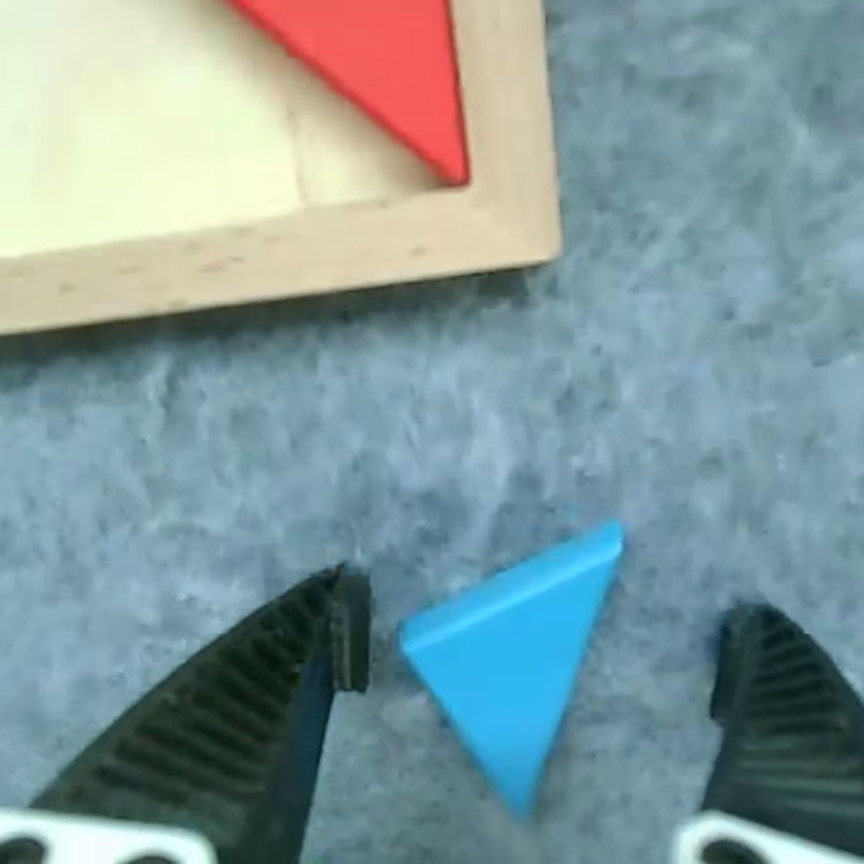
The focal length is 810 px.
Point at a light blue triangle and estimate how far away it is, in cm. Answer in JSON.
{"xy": [519, 650], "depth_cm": 11.0}
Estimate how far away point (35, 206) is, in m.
0.104
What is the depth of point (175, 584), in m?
0.120
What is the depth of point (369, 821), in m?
0.132
